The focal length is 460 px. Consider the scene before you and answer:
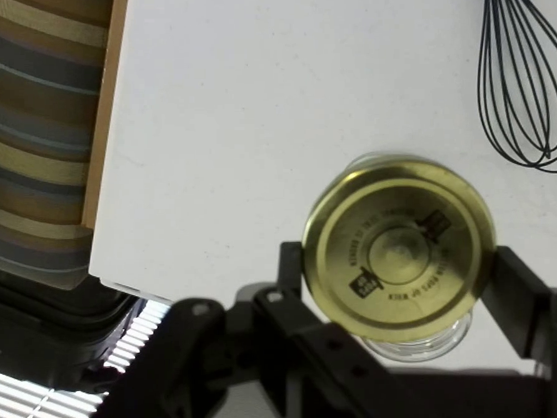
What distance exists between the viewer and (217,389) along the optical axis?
0.380 ft

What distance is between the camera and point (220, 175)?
397mm

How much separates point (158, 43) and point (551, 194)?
0.34 metres

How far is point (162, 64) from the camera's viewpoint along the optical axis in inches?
14.50

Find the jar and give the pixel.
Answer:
[424,350]

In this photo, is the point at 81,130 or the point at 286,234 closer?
the point at 286,234

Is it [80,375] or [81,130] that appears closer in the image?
[81,130]

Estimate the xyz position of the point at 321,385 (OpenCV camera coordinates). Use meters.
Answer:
(0.008, 0.033, 0.085)

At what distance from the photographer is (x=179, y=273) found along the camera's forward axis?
0.44m

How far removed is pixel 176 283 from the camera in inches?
17.57

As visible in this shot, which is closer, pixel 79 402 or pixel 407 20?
pixel 407 20

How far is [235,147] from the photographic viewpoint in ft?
1.26

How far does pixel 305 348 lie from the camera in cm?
9.2

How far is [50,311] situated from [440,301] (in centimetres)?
71.6

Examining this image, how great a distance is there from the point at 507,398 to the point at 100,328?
78.1 cm

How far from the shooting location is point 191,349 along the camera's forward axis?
99 millimetres

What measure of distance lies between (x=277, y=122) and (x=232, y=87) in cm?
4.4

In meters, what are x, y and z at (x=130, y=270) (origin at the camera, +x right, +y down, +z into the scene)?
(-0.140, 0.059, 0.448)
